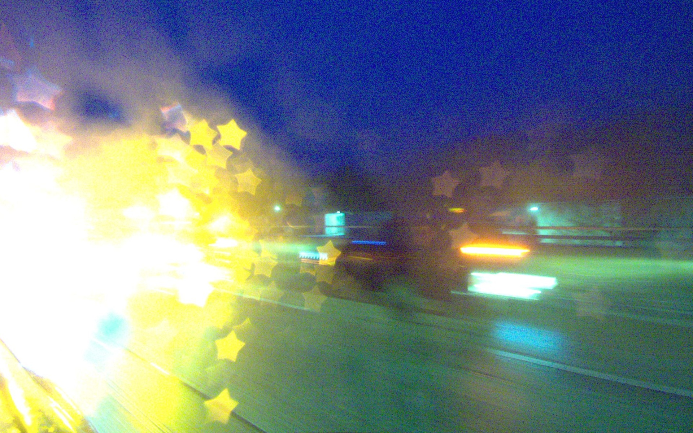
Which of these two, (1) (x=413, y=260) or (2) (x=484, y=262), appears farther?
(1) (x=413, y=260)

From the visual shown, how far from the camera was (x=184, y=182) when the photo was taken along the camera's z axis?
96.6ft

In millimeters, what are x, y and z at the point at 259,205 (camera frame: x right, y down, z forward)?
(-16880, -2067, 74654)

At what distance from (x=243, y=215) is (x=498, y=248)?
74.9 metres

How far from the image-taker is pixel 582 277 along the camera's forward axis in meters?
6.32

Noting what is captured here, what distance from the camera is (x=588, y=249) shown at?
621cm

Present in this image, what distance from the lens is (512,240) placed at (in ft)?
14.9

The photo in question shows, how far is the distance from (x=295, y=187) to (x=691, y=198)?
2176 inches

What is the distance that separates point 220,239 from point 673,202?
1967 inches

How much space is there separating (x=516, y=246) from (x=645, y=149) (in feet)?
107

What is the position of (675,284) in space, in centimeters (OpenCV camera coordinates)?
(500, 100, 538)

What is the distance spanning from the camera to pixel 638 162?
2865 cm

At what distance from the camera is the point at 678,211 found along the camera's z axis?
38776 mm

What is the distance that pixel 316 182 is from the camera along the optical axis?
66.5 metres

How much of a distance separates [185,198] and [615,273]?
2919 centimetres

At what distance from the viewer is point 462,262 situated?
5.03m

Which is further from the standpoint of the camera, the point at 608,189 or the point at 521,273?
the point at 608,189

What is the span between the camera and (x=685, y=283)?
537 centimetres

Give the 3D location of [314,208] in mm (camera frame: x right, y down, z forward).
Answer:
(-4938, -1279, 66869)

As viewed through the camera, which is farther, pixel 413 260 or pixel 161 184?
pixel 161 184

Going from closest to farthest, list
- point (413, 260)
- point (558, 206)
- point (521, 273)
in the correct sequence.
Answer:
1. point (521, 273)
2. point (413, 260)
3. point (558, 206)

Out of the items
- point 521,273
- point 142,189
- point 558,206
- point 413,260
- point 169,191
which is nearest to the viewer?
point 521,273

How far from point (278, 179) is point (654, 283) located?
7517 centimetres
